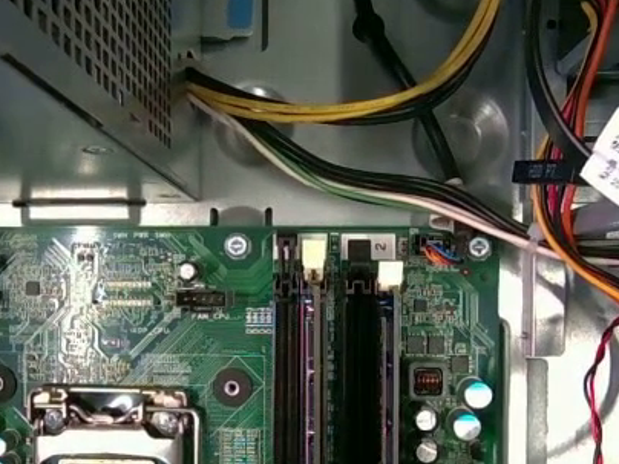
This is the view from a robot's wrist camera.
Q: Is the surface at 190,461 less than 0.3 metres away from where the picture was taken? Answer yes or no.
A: Yes
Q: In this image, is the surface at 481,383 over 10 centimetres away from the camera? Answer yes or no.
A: Yes
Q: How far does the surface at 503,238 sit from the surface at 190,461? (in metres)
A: My estimate is 0.113 metres.
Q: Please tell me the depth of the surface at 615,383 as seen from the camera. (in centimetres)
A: About 19.7 centimetres.
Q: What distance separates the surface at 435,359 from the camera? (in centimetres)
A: 18.0 centimetres from the camera.
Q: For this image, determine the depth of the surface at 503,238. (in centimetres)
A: It's 17.4 centimetres away.
